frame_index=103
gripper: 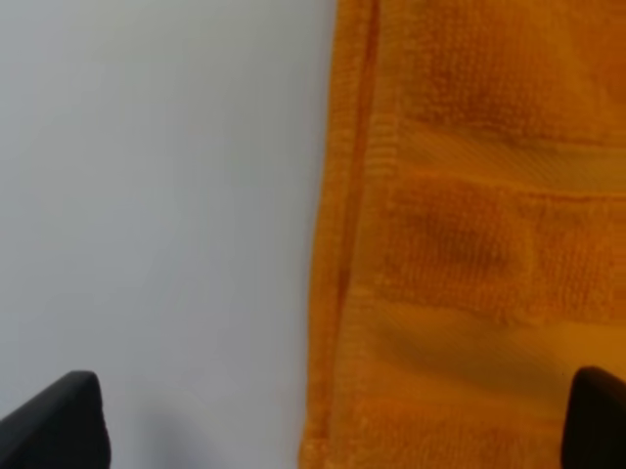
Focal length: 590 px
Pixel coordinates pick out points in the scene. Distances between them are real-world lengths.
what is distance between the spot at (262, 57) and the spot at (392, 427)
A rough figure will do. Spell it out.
Nine centimetres.
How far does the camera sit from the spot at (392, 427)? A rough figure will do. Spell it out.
Fourteen centimetres.
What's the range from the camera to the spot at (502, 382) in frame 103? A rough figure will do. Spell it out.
Fourteen centimetres.
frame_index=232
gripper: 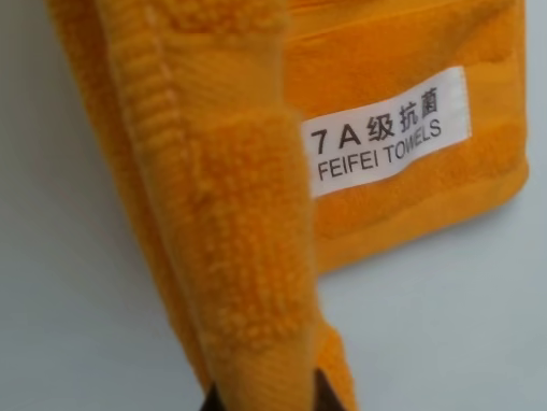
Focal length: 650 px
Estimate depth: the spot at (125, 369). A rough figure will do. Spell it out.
Twenty-five centimetres.
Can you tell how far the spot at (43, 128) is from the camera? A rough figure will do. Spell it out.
Twenty-one centimetres.
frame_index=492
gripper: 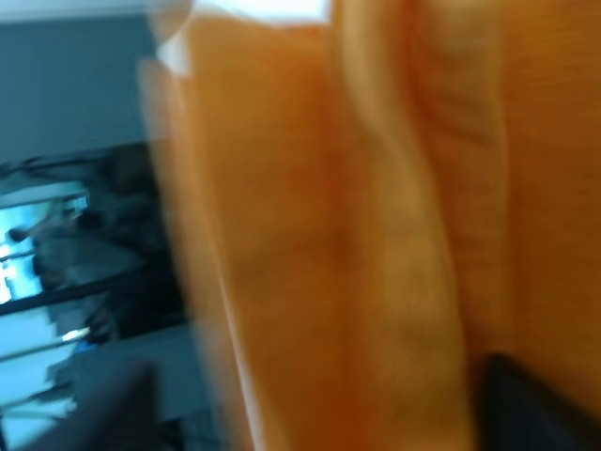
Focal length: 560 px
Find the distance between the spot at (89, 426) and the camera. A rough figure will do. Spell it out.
Nine centimetres.
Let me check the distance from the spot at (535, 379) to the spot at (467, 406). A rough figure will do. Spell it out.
Two centimetres.
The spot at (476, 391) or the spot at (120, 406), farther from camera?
The spot at (476, 391).
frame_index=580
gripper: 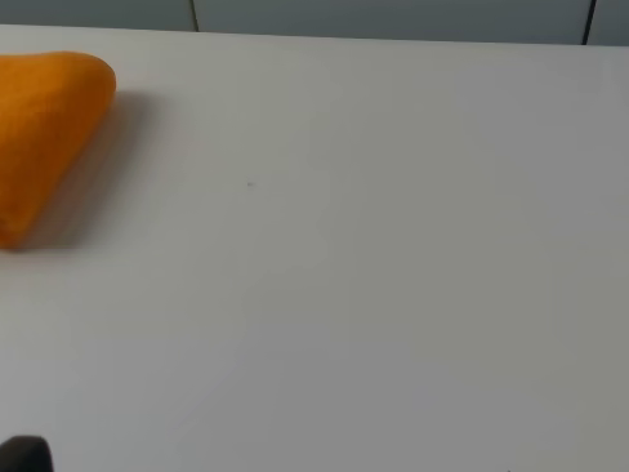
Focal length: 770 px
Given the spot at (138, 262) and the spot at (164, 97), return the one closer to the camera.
The spot at (138, 262).
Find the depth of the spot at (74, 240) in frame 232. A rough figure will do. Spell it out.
Twenty-two centimetres.
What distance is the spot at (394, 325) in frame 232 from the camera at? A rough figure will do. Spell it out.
Thirty centimetres.
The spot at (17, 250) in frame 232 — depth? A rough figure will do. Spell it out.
Twenty-two centimetres.
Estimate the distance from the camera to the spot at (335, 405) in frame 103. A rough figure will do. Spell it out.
Fourteen centimetres.
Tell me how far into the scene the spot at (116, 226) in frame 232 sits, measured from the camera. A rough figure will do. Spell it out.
Twenty-three centimetres.
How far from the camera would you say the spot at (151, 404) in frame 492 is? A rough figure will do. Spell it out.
Eleven centimetres.
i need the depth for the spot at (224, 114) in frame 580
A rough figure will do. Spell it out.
Fifty-nine centimetres.
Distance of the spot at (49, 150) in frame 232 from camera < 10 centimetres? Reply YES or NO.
NO.
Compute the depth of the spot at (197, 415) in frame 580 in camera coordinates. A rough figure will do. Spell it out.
Forty-one centimetres.
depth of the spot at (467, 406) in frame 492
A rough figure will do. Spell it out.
Twelve centimetres.
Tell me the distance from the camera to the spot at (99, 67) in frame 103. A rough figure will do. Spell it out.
Thirteen centimetres.
